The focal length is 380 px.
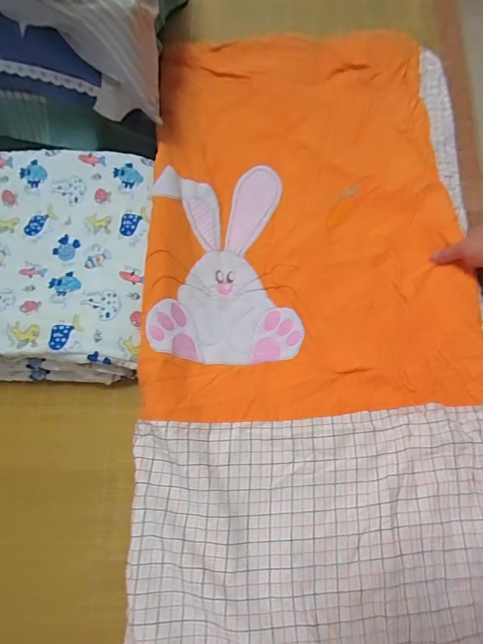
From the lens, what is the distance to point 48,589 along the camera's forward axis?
1.437ft

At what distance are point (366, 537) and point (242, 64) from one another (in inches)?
31.63

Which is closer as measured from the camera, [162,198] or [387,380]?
[387,380]

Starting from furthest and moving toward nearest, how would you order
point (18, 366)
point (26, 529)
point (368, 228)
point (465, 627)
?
point (368, 228) → point (18, 366) → point (26, 529) → point (465, 627)

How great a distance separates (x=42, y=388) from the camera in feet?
1.868

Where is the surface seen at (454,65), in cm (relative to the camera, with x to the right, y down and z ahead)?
(41.6, -47.5, 83.3)

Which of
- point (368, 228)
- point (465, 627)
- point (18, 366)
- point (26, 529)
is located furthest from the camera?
point (368, 228)

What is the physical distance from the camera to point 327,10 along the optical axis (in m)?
0.985

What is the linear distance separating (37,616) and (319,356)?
1.605 ft

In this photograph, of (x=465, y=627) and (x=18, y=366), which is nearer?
(x=465, y=627)

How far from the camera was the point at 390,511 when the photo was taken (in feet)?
1.402

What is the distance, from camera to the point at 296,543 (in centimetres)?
42.7

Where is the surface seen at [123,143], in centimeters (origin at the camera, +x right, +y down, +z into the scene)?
(-19.6, -28.4, 74.0)

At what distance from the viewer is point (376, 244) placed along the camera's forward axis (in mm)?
608

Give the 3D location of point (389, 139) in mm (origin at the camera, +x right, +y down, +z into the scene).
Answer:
(251, -291, 704)

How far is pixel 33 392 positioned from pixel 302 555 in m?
0.443

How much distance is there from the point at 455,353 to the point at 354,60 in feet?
1.879

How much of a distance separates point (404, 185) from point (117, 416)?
56.1 cm

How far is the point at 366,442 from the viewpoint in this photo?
47.8 centimetres

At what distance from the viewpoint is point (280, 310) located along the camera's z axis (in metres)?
0.573

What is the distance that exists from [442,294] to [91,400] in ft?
1.732

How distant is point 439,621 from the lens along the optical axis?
36.9cm

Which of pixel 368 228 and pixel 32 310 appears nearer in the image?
pixel 32 310
